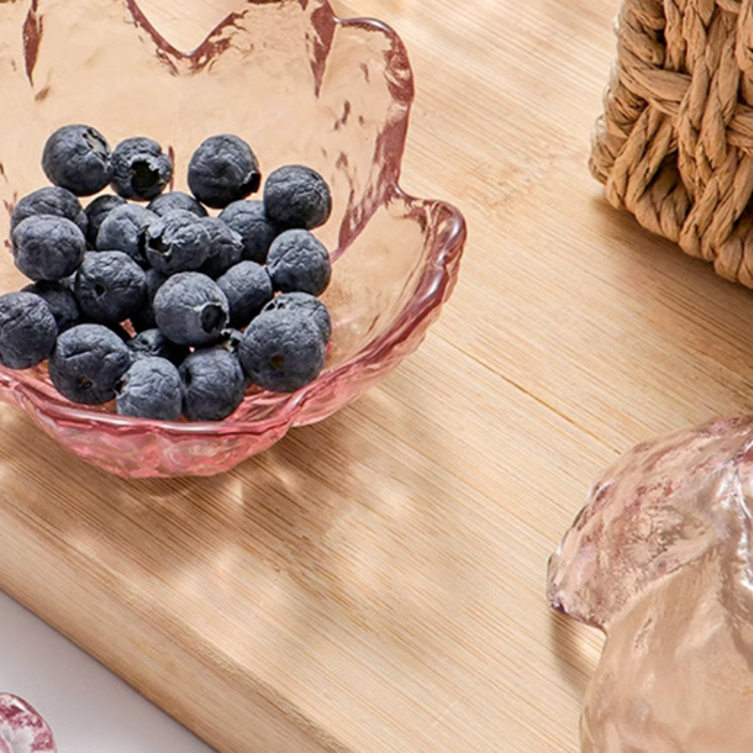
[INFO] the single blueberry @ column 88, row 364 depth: 49.6 centimetres
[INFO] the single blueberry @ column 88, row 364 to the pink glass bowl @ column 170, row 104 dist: 8.0 centimetres
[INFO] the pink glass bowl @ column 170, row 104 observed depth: 55.8 centimetres
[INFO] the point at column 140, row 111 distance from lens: 55.8 centimetres
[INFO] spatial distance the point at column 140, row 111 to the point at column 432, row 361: 7.9 centimetres
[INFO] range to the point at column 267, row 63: 55.1 centimetres
